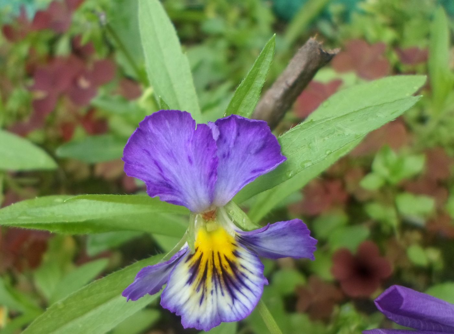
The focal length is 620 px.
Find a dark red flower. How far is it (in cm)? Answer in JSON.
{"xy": [360, 269], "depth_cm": 22.6}
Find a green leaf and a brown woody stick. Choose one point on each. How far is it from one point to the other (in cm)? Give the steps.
Green leaf: at (337, 127), depth ≈ 14.9 cm
Brown woody stick: at (292, 81), depth ≈ 18.2 cm
Gap in the image plane ≈ 1.7 cm
Depth gap = 18.2 − 14.9 = 3.3 cm
Straight-line distance = √(gap in the image plane² + depth gap²) = √(1.7² + 3.3²) = 3.7 cm
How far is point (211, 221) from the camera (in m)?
0.15
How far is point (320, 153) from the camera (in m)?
0.15
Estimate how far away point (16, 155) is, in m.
0.22
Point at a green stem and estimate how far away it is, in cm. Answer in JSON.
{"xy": [126, 53], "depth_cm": 22.9}
